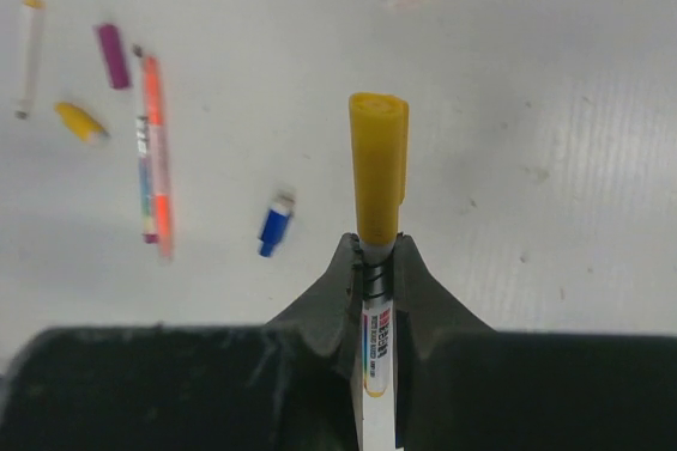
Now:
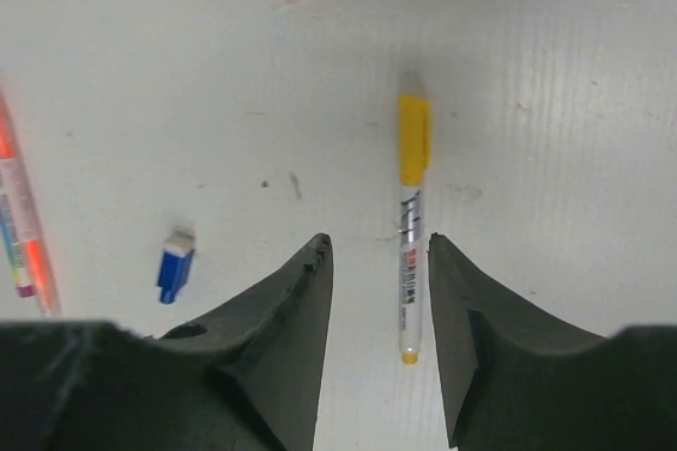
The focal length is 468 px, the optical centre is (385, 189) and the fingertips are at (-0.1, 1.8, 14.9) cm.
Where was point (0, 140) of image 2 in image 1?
[153, 109]
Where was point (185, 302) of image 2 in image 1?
[282, 256]
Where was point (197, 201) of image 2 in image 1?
[300, 170]
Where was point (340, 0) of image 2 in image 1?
[439, 11]
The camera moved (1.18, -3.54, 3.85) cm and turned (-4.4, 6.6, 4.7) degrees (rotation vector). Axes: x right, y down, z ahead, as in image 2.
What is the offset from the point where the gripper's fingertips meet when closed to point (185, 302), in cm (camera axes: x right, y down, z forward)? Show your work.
Same point in image 1: (282, 256)
Lens distortion: small
Corrected for the turn = (282, 256) rotated by (4.4, -6.6, -4.7) degrees = (230, 232)
Disparity in y = 232 - 302 = -70 px
Pixels from centre = 232 - 189 = 43 px
Depth = (focal length * move down - pixels from centre * move ahead) / disparity = (468 * (-3.54) - 43 * 3.85) / (-70) = (-1656.72 - 165.55) / (-70) = -1822.27 / (-70) = 26.0 cm
Right of the camera = (x - centre x) * depth / focal length = (185 - 385) * 26.0 / 468 = -11.1 cm
Down from the camera = (y - centre y) * depth / focal length = (302 - 189) * 26.0 / 468 = 6.3 cm
From the fingertips = (right, down, depth) - fingertips = (-11.1, 6.3, 26.0) - (-0.1, 1.8, 14.9) = (-11.0, 4.5, 11.1) cm
Between the fingers? no
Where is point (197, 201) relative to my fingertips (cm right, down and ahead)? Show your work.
Same point in image 1: (300, 170)
Lens distortion: small
Corrected for the turn = (300, 170) rotated by (4.4, -6.6, -4.7) degrees = (239, 142)
Disparity in y = 142 - 201 = -59 px
Pixels from centre = 142 - 189 = -47 px
Depth = (focal length * move down - pixels from centre * move ahead) / disparity = (468 * (-3.54) - (-47) * 3.85) / (-59) = (-1656.72 - (-180.95)) / (-59) = -1475.77 / (-59) = 25.0 cm
Right of the camera = (x - centre x) * depth / focal length = (197 - 385) * 25.0 / 468 = -10.0 cm
Down from the camera = (y - centre y) * depth / focal length = (201 - 189) * 25.0 / 468 = 0.6 cm
From the fingertips = (right, down, depth) - fingertips = (-10.0, 0.6, 25.0) - (-0.1, 1.8, 14.9) = (-9.9, -1.2, 10.1) cm
Between the fingers? no
